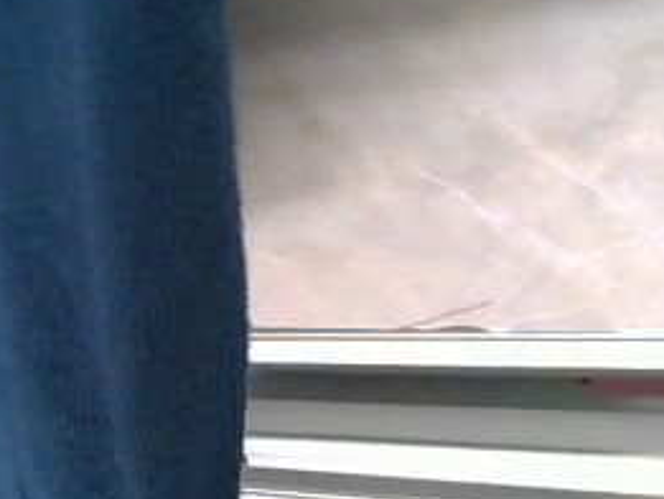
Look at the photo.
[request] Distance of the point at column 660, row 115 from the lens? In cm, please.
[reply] 12.5 centimeters
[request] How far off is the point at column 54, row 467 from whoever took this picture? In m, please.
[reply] 0.117 meters
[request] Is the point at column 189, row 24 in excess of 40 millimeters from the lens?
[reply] Yep
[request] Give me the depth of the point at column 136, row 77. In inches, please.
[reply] 3.7 inches
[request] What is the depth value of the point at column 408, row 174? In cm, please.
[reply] 14.0 centimeters
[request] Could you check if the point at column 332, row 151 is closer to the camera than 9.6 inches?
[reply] Yep
